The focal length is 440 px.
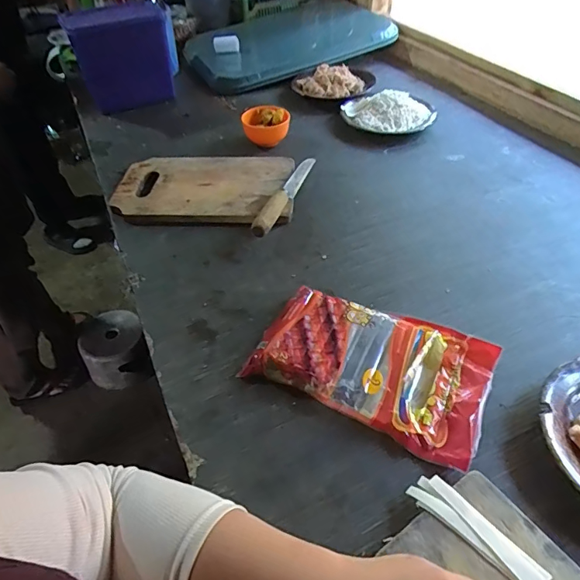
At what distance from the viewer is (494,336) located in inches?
20.26

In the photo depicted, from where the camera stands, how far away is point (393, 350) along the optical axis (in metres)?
0.464

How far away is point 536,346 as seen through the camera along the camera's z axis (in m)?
0.499

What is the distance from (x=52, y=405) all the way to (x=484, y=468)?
1.532m

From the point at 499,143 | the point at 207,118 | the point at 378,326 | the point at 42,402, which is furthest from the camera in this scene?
the point at 42,402

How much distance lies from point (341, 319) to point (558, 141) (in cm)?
62.7

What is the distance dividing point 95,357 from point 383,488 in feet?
4.141

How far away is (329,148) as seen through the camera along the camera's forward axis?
0.843 m

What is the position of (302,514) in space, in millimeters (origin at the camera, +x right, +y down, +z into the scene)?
(11, 196, 383)

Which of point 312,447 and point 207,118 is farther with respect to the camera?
point 207,118

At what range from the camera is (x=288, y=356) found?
0.462 m

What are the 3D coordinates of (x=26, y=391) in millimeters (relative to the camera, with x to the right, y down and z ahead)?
(-875, 336, 1461)

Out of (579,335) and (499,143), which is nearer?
(579,335)

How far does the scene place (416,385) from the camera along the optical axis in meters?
0.457

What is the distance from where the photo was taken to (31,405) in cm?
151.2

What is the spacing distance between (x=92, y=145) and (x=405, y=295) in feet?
2.205

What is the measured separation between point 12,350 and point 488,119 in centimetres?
140.9

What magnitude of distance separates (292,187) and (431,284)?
0.896 feet

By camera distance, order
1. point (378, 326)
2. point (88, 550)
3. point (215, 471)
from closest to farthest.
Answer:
1. point (88, 550)
2. point (215, 471)
3. point (378, 326)

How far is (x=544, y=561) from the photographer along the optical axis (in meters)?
0.339

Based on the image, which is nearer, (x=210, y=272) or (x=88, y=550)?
(x=88, y=550)

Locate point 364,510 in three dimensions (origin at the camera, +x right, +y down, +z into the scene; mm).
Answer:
(65, 192, 382)

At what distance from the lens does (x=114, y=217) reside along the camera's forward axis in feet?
2.244
